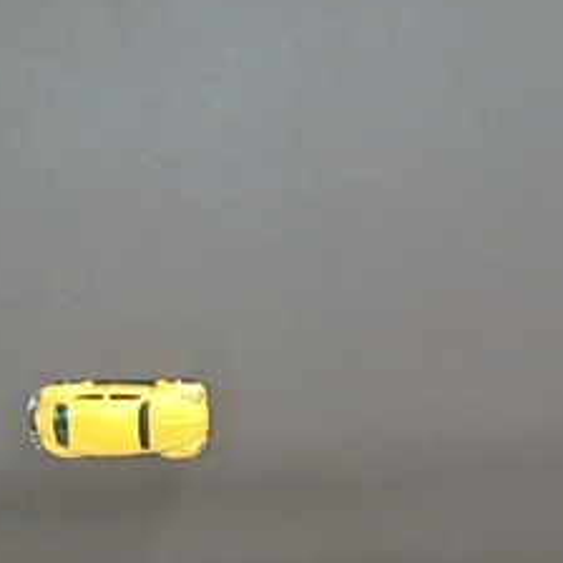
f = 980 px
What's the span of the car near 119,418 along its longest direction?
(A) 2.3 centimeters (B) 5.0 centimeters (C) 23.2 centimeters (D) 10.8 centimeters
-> D
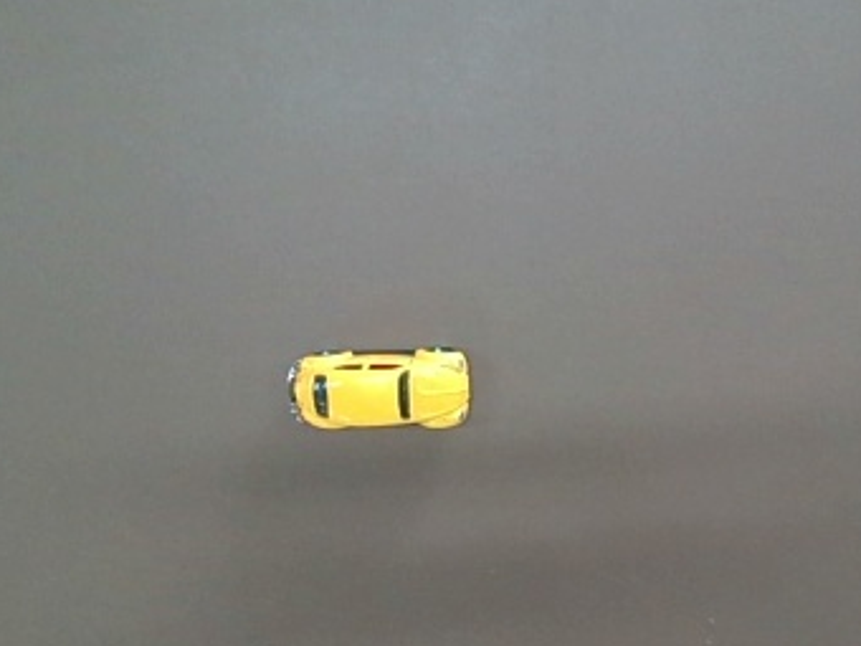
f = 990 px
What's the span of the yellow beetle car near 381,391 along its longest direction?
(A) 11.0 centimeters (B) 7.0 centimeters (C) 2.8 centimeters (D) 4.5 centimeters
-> A
